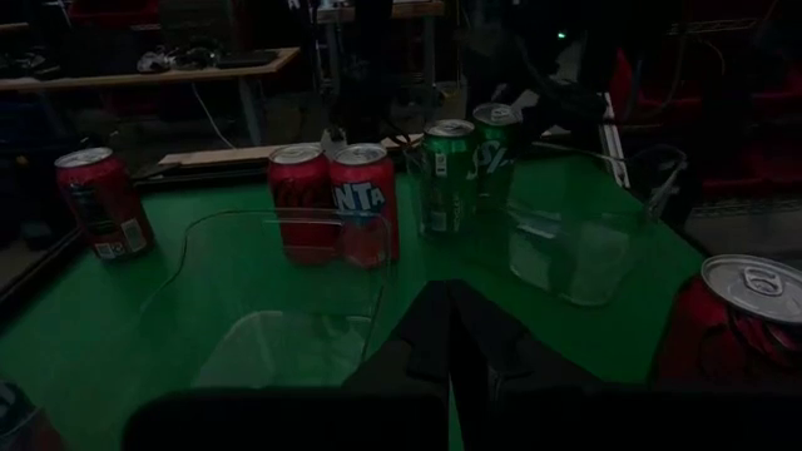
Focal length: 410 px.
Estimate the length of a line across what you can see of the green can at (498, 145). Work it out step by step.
Real span: about 13.0 cm
Edges: (496, 104), (501, 205)
Span in pixels = sqrt((501 - 496)^2 + (205 - 104)^2) = 101 px
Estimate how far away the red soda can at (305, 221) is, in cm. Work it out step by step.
Real span: about 12.8 cm
Edges: (293, 146), (313, 263)
Span in pixels = sqrt((313 - 293)^2 + (263 - 146)^2) = 119 px
Depth = focal length * real span / span in pixels = 410 * 12.8 / 119 = 44.1 cm
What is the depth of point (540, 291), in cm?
40.2
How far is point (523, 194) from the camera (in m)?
0.579
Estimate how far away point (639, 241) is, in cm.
46.2
